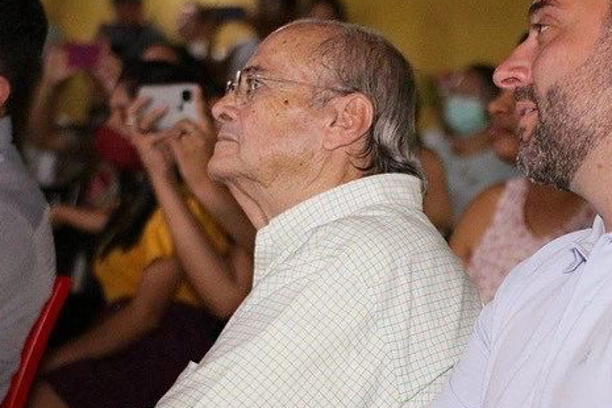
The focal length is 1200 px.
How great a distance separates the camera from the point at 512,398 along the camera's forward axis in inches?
52.7

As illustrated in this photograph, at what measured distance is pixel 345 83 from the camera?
1940 millimetres

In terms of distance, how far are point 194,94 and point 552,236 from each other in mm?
1059

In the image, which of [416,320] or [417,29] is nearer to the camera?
[416,320]

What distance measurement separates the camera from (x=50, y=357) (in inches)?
138

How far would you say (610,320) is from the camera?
1.24m

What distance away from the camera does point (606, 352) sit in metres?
1.20

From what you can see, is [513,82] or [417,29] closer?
[513,82]

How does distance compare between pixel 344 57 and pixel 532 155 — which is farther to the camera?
pixel 344 57

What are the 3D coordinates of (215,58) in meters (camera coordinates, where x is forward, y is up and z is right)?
(8.32, 0.99, -0.62)

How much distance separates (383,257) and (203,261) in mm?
1423

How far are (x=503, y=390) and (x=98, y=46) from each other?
651cm

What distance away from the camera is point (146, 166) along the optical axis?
3.15 m

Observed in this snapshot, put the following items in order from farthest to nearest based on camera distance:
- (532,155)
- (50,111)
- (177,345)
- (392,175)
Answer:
(50,111), (177,345), (392,175), (532,155)

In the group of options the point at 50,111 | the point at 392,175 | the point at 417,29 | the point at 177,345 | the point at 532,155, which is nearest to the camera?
the point at 532,155

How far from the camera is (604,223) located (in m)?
1.43

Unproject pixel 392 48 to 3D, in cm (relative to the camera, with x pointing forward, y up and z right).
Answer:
(203, 26, 15)

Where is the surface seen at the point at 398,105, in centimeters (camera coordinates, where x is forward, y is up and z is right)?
(197, 16, 15)

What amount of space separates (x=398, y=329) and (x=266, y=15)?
26.0 feet

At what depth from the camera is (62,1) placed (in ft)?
36.9

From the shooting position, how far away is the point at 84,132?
6309 mm

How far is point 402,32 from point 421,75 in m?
0.59

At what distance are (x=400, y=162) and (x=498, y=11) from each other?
678cm
